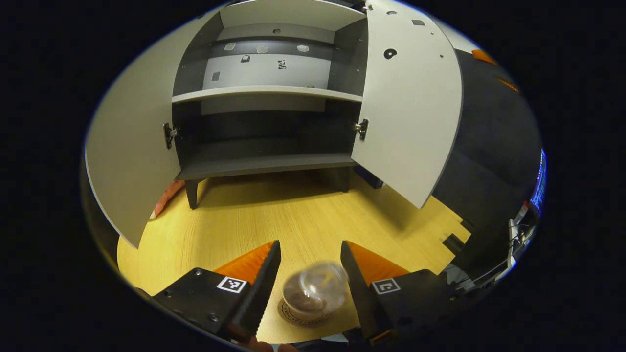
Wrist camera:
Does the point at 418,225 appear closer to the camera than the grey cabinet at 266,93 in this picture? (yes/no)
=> No
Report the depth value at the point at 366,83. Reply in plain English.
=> The range from the camera to the point at 366,83 is 31.7 cm.
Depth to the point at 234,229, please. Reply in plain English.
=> The estimated depth of the point at 234,229 from the camera is 32.3 cm.
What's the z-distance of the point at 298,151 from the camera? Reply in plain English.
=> From the lens, the point at 298,151 is about 45.5 cm away.
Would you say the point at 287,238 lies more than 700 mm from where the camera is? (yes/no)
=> No
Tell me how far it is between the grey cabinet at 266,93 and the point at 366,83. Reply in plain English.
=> The grey cabinet at 266,93 and the point at 366,83 sit about 25.0 cm from each other.
